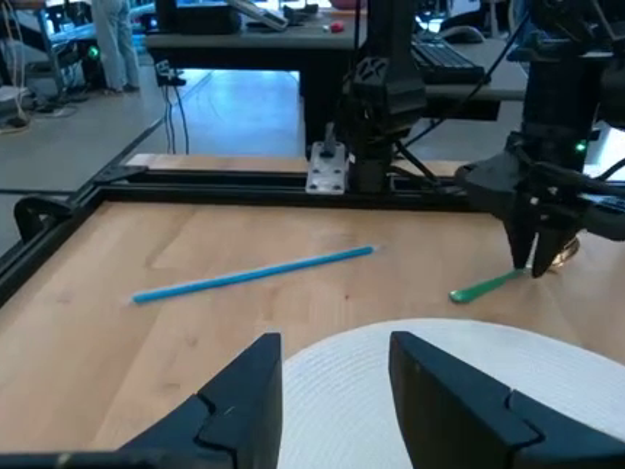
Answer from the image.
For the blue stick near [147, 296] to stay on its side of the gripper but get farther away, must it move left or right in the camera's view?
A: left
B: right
A
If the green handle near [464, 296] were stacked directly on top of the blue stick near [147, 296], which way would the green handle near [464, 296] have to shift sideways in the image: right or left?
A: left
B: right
A
